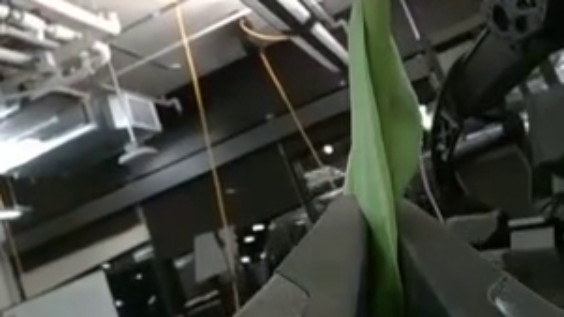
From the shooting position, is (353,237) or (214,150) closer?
(353,237)

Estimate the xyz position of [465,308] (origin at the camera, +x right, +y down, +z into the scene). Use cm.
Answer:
(2.0, 1.6, 6.6)

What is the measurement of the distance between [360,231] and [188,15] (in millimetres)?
4179

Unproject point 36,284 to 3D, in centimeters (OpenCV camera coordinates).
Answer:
(-193.8, 98.8, 497.9)

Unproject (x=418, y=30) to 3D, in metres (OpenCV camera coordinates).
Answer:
(1.028, -0.956, 4.457)

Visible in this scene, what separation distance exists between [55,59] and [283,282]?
158.38 inches

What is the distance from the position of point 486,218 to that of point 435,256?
23.3 cm

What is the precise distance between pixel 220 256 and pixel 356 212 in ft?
14.896

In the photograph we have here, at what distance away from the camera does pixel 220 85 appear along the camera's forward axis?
16.171ft

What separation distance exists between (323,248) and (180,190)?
4816 mm

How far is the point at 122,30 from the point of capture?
13.184 ft

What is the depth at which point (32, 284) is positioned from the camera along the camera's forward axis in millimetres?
4984

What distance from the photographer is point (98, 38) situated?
386.8cm

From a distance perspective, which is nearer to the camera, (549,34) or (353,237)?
(353,237)

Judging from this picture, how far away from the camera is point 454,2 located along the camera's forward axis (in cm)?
443.1

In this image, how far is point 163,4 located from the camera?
392.8 cm

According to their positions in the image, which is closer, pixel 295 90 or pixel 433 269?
pixel 433 269

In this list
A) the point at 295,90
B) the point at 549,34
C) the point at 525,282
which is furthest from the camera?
the point at 295,90

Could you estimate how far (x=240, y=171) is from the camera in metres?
4.799

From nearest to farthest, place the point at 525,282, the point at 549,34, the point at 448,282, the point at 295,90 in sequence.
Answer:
the point at 448,282
the point at 525,282
the point at 549,34
the point at 295,90

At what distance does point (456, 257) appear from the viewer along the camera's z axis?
0.080 meters

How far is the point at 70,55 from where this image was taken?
382.1cm

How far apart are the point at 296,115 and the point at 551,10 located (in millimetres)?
4437
